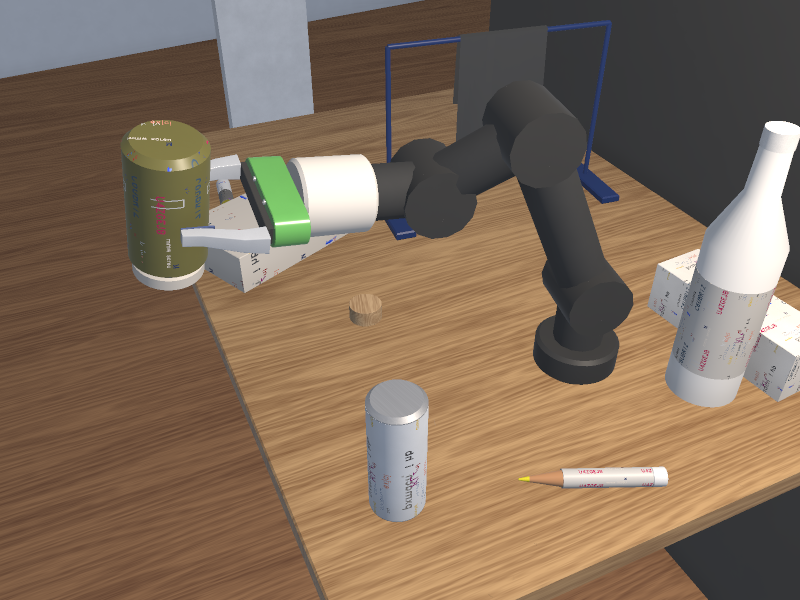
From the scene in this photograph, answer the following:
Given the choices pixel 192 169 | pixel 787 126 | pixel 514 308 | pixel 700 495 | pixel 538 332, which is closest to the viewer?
pixel 192 169

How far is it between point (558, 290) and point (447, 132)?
0.64 meters

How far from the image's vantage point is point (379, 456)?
2.080 ft

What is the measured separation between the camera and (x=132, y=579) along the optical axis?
135.1 centimetres

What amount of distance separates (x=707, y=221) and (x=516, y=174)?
1.827 ft

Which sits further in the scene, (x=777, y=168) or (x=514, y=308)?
(x=514, y=308)

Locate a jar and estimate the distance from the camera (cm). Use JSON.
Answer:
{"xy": [165, 201], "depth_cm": 59.3}

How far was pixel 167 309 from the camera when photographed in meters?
1.99

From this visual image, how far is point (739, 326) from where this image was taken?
0.73m

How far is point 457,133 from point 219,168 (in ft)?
1.59

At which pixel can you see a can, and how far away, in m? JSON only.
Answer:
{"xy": [397, 449], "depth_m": 0.622}

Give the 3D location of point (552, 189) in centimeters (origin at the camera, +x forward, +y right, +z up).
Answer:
(68.6, 13.9, 10.1)

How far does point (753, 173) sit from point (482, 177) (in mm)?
242

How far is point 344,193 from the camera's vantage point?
66.4cm

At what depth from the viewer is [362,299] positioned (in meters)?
0.92

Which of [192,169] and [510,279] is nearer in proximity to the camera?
[192,169]

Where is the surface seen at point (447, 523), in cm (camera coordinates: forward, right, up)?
(68.4, 4.3, -20.3)

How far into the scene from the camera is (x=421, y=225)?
71.6 cm

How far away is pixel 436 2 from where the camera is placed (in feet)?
14.02
